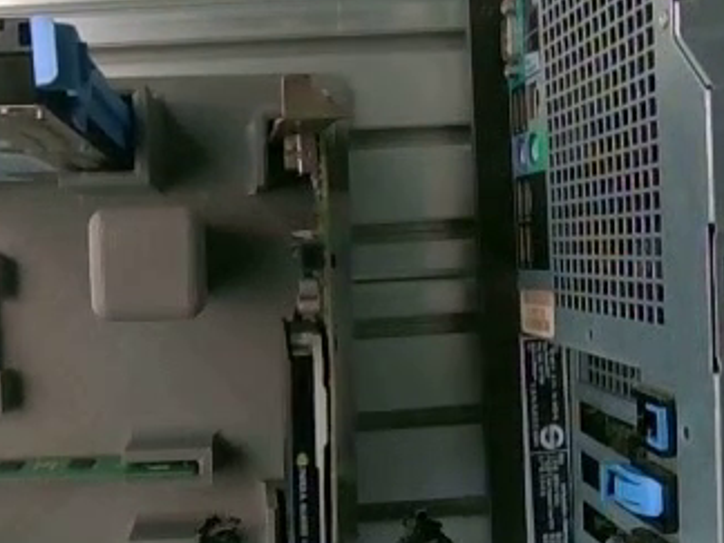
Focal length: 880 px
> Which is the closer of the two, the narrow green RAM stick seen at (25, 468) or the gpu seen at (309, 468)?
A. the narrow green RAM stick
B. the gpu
B. the gpu
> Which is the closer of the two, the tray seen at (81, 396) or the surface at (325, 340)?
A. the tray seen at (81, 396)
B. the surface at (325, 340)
B. the surface at (325, 340)
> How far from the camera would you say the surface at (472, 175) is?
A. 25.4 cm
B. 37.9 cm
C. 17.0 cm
B. 37.9 cm
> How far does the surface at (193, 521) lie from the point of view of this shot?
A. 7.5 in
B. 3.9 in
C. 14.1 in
C. 14.1 in
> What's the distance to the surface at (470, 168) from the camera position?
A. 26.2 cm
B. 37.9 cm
B. 37.9 cm
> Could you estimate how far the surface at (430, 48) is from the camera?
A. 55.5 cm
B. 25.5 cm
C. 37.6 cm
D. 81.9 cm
C. 37.6 cm
